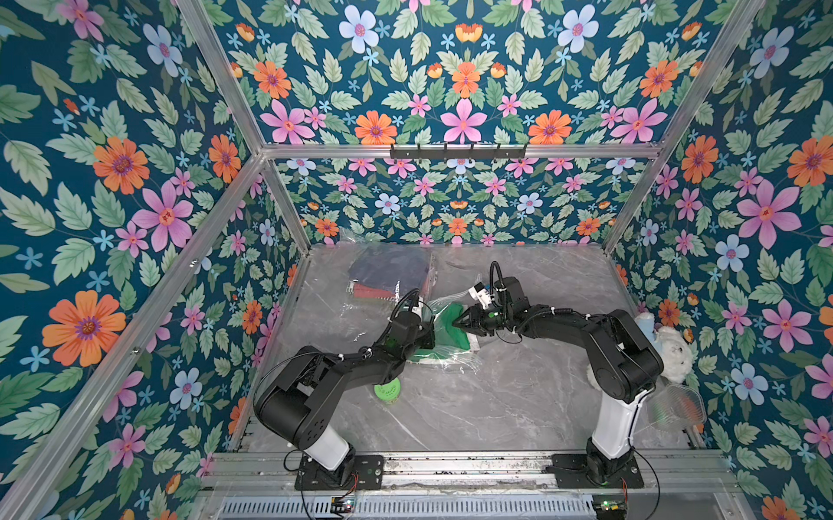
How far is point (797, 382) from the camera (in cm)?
61.6
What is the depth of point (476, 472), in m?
0.762
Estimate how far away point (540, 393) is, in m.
0.876
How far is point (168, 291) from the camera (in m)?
0.616
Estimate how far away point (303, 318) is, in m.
1.035
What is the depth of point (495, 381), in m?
0.894
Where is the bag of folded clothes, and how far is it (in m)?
(376, 271), 1.019 m
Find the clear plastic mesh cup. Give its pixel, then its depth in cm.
(674, 406), 87.5 cm
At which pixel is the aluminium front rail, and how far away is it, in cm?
(231, 474), 76.2 cm
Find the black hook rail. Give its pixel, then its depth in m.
(418, 153), 0.940 m
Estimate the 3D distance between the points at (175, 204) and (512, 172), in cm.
89.0
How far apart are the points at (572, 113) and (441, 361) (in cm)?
78.0
